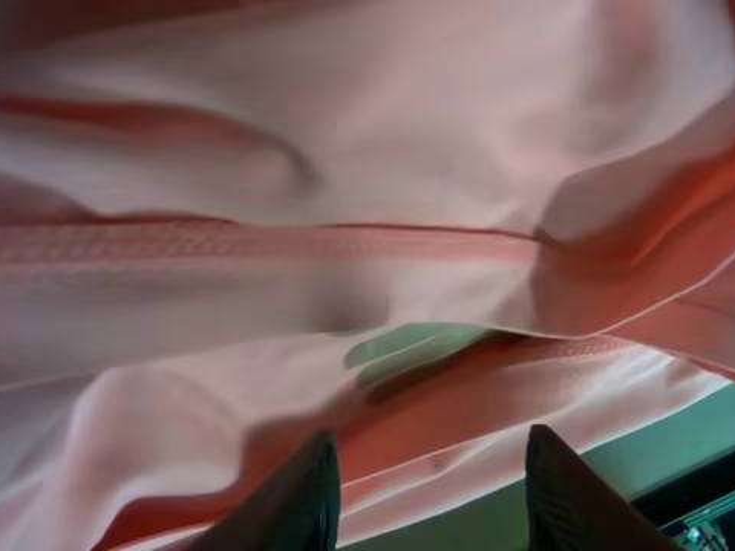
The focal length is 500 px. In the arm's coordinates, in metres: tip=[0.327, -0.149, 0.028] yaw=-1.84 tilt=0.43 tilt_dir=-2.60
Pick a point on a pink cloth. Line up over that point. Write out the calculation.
Pink cloth: at (607, 173)
Where the gripper would land: (390, 330)
Gap right in the image ~ 0.057 m
Gap up in the image ~ 0.028 m
Image right, in the arm's axes = (cos(yaw), sin(yaw)) = (cos(-1.84), sin(-1.84)) = (-0.266, -0.964)
Image up, in the arm's axes = (-sin(yaw), cos(yaw)) = (0.964, -0.266)
Move = gap right * image right + gap up * image up = 0.057 * (-0.266, -0.964) + 0.028 * (0.964, -0.266) = (0.012, -0.062) m
New position = tip + move = (0.327, -0.149) + (0.012, -0.062) = (0.339, -0.211) m
Length of the move = sqrt(0.012**2 + (-0.062)**2) = 0.063 m
Lined up before moving (within 0.02 m)? 0.063 >= 0.02, so no
